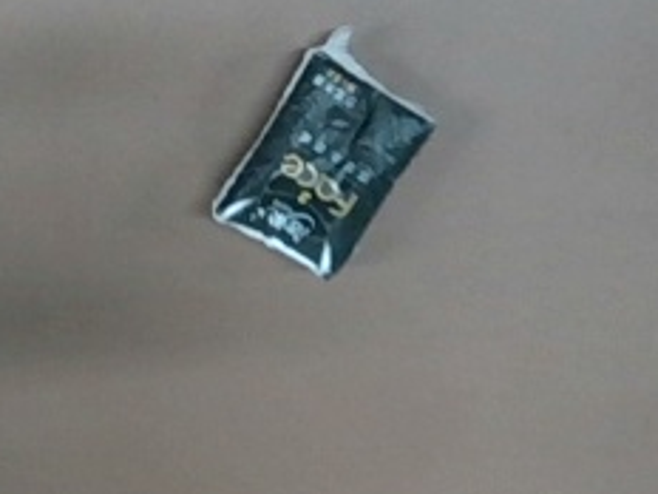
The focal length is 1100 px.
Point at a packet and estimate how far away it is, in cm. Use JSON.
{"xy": [324, 160], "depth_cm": 40.7}
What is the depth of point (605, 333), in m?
0.451
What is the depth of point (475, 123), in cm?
42.6
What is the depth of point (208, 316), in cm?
45.4
